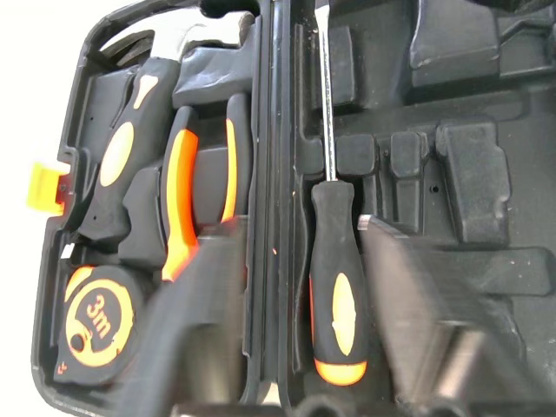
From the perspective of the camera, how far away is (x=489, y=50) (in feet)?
0.469

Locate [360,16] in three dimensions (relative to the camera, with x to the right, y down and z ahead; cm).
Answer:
(4.3, -10.0, 17.4)

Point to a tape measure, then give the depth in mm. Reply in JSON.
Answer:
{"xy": [94, 320], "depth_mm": 182}

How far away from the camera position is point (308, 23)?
180mm

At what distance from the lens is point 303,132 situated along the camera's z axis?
0.167m

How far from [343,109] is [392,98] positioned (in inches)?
0.93

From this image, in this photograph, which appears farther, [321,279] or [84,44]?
[84,44]

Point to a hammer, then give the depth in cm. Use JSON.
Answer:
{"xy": [130, 156], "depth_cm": 19.7}

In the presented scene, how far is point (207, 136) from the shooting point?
0.652 ft

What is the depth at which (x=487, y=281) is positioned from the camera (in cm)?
14.1

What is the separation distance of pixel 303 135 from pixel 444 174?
0.065 metres

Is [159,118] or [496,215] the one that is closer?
[496,215]

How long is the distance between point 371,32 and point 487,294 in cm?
13.3

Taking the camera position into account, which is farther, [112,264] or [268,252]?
[112,264]

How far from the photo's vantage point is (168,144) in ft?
0.630

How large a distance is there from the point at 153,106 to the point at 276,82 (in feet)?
0.253

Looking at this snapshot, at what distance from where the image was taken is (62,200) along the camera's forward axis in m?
0.204

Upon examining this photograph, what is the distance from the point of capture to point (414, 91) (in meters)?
0.158

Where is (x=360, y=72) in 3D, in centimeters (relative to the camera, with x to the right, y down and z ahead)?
(4.1, -6.9, 17.0)
